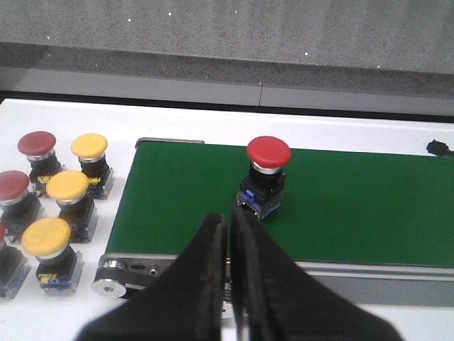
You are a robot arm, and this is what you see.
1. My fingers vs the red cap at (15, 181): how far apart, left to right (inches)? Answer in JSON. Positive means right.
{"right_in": -8.1}
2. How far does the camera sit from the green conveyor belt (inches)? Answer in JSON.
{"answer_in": 14.0}
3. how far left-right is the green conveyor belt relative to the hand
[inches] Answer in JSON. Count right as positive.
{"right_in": 5.2}
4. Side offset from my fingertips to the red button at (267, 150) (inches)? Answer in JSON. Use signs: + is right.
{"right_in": 1.4}
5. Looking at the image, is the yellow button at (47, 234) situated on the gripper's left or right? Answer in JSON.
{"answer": "left"}
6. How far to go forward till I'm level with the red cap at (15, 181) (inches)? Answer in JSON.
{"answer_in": 8.8}
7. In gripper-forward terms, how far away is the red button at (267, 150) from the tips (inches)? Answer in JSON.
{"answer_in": 7.1}
